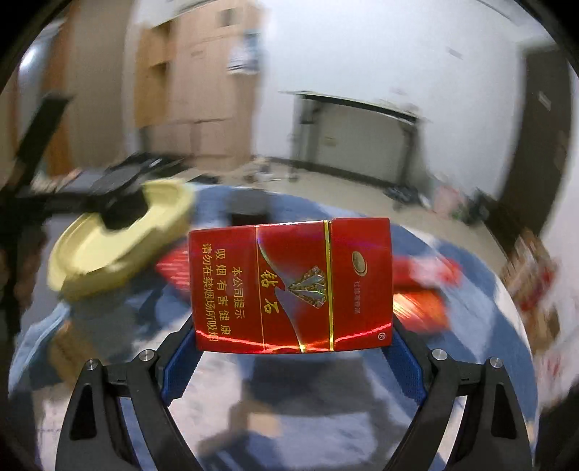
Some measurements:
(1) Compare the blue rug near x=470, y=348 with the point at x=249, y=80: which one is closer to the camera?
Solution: the blue rug near x=470, y=348
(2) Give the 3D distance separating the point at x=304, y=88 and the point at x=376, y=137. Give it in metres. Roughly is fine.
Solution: 0.75 metres
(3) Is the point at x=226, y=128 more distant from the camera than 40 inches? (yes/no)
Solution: yes
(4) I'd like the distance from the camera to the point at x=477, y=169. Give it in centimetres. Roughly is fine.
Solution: 137 centimetres
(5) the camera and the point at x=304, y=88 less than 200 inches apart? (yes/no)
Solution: yes
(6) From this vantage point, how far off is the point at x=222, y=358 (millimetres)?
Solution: 174 millimetres
